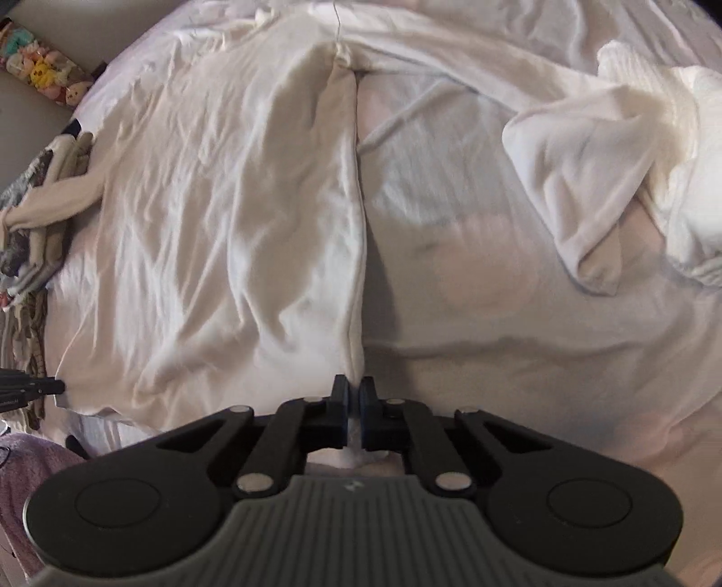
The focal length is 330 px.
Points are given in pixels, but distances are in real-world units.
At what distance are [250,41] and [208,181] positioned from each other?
27.4cm

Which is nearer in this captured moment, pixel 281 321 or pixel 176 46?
pixel 281 321

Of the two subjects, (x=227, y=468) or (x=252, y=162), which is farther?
(x=252, y=162)

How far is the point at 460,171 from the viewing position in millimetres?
236

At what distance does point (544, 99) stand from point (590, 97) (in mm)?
43

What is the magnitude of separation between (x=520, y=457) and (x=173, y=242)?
0.370 meters

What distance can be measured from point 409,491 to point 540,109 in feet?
0.920

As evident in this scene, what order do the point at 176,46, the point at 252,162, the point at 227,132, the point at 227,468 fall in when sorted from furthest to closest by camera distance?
the point at 176,46
the point at 227,132
the point at 252,162
the point at 227,468

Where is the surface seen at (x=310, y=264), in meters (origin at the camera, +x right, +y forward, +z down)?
(-0.032, 0.243, -0.029)

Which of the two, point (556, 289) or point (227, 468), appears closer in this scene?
point (227, 468)

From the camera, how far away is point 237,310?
0.902 feet

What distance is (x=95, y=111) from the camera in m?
0.620

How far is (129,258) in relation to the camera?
0.360 m

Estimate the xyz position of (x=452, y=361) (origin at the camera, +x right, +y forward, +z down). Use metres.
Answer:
(0.063, 0.213, 0.037)

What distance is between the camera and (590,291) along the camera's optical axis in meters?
0.188

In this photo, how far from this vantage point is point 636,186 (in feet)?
0.580

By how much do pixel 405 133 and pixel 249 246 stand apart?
16.1 cm

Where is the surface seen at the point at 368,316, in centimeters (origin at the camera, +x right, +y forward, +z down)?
(0.9, 23.5, 0.9)

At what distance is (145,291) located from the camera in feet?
1.099

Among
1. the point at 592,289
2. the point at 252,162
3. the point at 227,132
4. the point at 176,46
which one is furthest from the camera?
the point at 176,46

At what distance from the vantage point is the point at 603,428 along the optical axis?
165 millimetres

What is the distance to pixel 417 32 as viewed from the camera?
27.7 centimetres

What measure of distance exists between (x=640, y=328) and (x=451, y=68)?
0.272 metres
